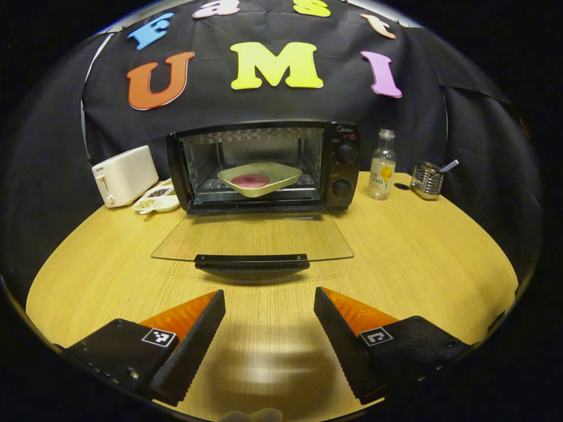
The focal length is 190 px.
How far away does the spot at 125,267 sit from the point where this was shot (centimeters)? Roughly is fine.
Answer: 22 cm.
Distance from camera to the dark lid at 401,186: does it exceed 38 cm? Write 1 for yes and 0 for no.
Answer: 1
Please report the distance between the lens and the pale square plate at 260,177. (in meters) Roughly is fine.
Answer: 0.38 m.
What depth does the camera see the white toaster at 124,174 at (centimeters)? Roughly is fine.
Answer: 38 cm.
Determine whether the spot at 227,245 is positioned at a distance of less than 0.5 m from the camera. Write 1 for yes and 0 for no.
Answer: 1
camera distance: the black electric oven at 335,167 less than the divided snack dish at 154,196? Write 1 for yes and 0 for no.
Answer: 1
